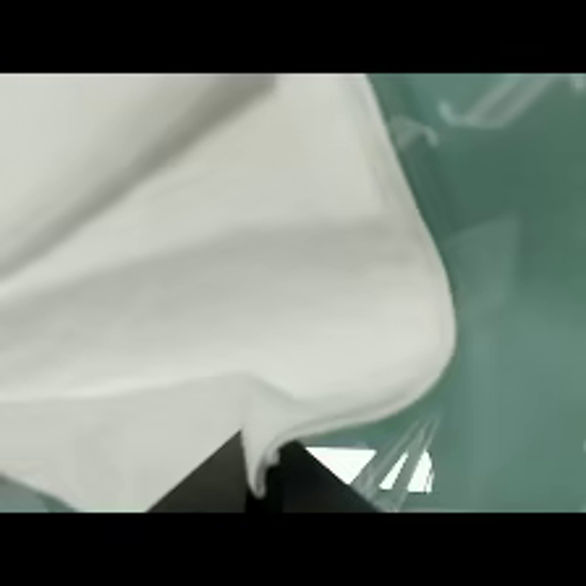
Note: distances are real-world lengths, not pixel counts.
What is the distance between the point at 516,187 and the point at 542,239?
16mm

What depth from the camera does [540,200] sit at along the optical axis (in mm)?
154

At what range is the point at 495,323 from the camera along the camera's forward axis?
178 millimetres

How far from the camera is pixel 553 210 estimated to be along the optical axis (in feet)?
0.503

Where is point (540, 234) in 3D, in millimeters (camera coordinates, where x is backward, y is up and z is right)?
(-158, 24, 75)

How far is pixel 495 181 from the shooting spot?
159 millimetres

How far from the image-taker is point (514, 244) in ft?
0.538

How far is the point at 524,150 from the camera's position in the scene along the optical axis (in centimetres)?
15.1

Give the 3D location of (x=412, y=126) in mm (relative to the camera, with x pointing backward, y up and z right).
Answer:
(-165, 55, 43)

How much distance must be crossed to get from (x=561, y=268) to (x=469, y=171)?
0.035 meters

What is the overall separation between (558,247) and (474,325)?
0.035m

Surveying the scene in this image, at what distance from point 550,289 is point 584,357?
22 mm

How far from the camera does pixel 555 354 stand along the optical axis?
0.171 metres

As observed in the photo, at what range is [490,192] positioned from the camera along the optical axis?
0.161m

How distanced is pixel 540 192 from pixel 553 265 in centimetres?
2.0

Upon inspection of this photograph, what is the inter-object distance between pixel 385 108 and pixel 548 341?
80mm

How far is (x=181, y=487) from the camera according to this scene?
0.471 ft

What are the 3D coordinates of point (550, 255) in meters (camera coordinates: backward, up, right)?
(-0.159, 0.019, 0.078)
